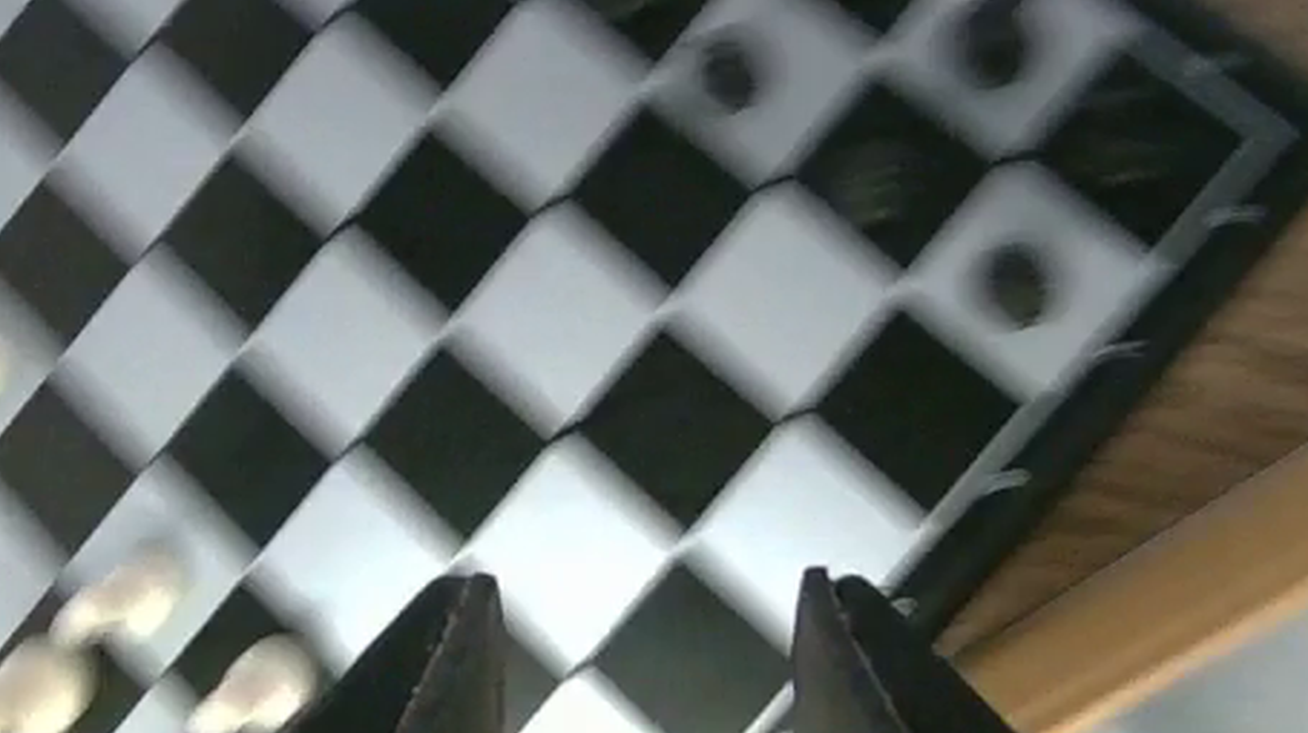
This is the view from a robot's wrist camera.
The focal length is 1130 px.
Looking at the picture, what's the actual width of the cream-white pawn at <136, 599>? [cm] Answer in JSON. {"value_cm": 1.5}
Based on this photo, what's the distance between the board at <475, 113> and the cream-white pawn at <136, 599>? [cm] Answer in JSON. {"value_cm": 12.4}
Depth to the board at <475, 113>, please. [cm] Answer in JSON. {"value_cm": 23.0}
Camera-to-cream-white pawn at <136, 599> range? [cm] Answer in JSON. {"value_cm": 23.3}
